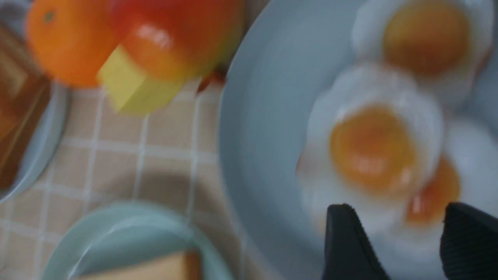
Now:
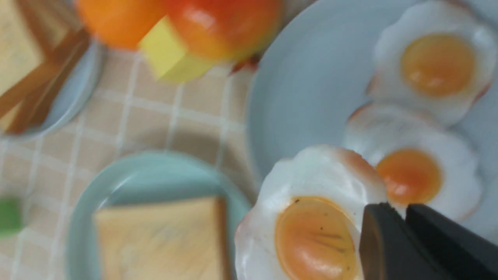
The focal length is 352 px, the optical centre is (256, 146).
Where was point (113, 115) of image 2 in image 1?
[83, 163]
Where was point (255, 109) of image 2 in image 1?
[221, 133]
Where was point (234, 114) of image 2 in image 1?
[203, 142]
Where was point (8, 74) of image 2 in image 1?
out of view
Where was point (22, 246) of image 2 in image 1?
out of view
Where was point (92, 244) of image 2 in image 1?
out of view
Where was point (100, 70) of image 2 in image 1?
[66, 118]
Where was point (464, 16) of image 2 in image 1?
out of view
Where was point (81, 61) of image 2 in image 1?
[43, 112]
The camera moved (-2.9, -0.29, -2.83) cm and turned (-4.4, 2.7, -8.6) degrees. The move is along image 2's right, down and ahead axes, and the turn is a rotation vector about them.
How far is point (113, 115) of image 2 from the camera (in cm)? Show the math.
In image 1: (83, 163)
Lens distortion: small
With the camera's turn undone = (83, 163) rotated by (4.4, -2.7, 8.6) degrees = (63, 108)
Parallax in x = 63 - 113 = -50 px
Pixels from centre = 63 - 256 = -193 px
Depth = (focal length * move right - pixels from centre * move ahead) / parallax = (352 * (-2.9) - (-193) * (-2.83)) / (-50) = (-1020.8 - 546.19) / (-50) = -1566.99 / (-50) = 31.3 cm
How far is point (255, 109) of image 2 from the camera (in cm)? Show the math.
In image 1: (221, 133)
Lens distortion: small
With the camera's turn undone = (221, 133) rotated by (4.4, -2.7, 8.6) degrees = (208, 99)
Parallax in x = 208 - 255 = -47 px
Pixels from centre = 208 - 256 = -48 px
Depth = (focal length * move right - pixels from centre * move ahead) / parallax = (352 * (-2.9) - (-48) * (-2.83)) / (-47) = (-1020.8 - 135.84) / (-47) = -1156.64 / (-47) = 24.6 cm
